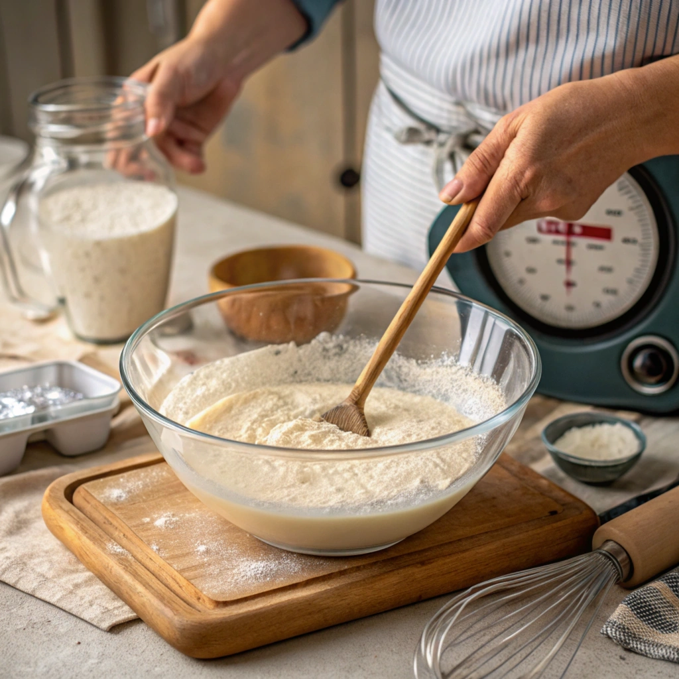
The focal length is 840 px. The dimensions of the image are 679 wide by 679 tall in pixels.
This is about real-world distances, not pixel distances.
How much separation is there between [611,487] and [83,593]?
0.49 meters

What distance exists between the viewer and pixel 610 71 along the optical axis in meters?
0.82

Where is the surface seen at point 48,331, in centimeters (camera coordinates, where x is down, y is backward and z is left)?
(-1, -112, 39)

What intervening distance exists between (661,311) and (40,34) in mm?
1865

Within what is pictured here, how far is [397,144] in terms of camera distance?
110cm

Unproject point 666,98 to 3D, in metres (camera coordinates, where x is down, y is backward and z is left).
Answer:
(-0.21, -0.74, -0.29)

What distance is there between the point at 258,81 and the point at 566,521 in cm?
185

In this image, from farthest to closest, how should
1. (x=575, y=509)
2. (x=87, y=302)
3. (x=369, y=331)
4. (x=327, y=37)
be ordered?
(x=327, y=37) > (x=87, y=302) > (x=369, y=331) > (x=575, y=509)

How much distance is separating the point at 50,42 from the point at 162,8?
1.00ft

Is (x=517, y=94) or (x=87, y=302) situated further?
(x=87, y=302)

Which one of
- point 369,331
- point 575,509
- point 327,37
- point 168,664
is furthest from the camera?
point 327,37

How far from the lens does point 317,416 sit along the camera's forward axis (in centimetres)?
75

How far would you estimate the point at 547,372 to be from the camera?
3.14 ft

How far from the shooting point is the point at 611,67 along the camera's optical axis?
812 mm

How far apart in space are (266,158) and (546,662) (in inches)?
77.9

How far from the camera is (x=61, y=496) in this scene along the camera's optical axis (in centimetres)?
73

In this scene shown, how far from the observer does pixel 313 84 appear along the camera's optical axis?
2.17m

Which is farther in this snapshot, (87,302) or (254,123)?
(254,123)

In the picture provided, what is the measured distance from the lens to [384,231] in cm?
122

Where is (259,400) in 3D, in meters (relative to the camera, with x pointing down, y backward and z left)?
(0.06, -0.78, 0.07)

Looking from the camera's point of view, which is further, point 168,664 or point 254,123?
point 254,123

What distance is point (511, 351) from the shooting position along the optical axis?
75 cm

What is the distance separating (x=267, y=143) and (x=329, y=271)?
1.34 meters
